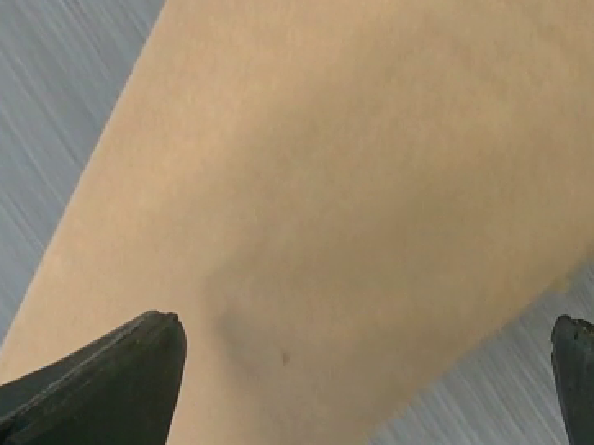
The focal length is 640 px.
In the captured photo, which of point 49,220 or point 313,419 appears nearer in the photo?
point 313,419

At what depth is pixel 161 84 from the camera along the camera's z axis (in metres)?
0.162

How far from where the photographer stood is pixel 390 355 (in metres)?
0.151

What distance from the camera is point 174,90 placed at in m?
0.161

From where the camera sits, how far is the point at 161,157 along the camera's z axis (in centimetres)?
17.0

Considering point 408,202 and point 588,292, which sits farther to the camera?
point 588,292

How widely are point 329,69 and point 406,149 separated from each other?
0.077 feet

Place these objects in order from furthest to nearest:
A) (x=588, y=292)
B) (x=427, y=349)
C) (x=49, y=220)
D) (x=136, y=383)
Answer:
(x=49, y=220) → (x=588, y=292) → (x=427, y=349) → (x=136, y=383)

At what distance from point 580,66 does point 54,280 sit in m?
0.164

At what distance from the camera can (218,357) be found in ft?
0.595

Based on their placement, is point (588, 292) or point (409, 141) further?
point (588, 292)

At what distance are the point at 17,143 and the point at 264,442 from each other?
339mm

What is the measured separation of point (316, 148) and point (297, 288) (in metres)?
0.037

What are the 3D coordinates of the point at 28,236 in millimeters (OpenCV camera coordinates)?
(-186, 10, 478)

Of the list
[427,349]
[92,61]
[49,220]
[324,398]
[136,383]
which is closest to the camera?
[136,383]

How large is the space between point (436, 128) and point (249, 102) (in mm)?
45

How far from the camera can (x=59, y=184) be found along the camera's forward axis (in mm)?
442

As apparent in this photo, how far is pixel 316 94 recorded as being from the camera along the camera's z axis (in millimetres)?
140

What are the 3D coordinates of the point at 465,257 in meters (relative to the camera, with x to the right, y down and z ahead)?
(0.036, 0.007, 0.133)

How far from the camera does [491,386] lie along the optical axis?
0.321m

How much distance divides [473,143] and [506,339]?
20.9cm

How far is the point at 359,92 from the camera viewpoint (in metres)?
0.135

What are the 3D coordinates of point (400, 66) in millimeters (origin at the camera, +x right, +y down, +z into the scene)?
(21, -31, 128)
